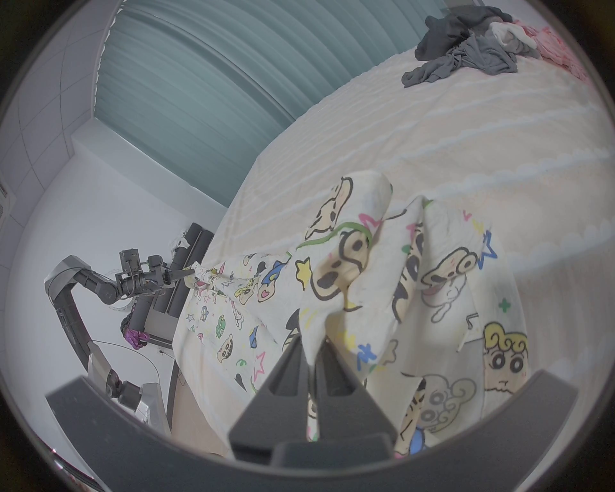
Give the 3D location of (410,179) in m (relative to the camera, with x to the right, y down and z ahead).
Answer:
(0.111, -0.072, 0.152)

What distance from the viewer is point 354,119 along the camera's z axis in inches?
13.31

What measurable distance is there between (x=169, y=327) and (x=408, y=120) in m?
2.60

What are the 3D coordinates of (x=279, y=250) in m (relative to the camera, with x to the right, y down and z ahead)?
(-0.044, 0.006, 0.265)

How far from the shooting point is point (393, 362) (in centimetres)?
9.2

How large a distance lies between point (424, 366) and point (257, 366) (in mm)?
135

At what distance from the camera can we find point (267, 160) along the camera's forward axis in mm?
811

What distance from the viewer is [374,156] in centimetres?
21.3

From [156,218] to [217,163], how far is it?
1.04 m

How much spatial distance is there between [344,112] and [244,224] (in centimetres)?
46.4

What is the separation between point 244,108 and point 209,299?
5.135ft

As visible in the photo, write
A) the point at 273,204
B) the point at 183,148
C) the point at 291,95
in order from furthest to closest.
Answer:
the point at 183,148
the point at 291,95
the point at 273,204

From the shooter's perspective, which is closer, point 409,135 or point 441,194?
point 441,194

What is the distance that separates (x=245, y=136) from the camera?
1372 mm

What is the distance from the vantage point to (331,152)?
32.3 cm

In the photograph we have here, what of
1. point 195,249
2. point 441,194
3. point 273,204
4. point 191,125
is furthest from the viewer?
point 195,249

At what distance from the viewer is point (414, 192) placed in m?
0.14

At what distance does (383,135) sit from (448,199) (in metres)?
0.18

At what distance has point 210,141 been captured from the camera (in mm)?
1399

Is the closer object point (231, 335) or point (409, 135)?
point (409, 135)

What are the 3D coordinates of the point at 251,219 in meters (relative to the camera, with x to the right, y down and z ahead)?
(-0.159, -0.079, 0.459)

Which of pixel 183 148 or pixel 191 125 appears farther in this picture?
pixel 183 148

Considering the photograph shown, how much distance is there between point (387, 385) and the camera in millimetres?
85
